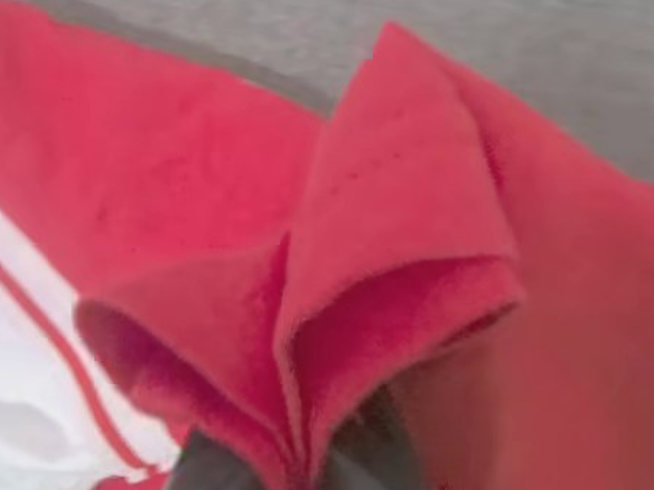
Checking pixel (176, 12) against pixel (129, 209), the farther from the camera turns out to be pixel (176, 12).
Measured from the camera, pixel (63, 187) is 165 millimeters away.
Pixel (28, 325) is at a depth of 169 millimeters.
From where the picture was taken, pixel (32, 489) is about 177 millimeters away.
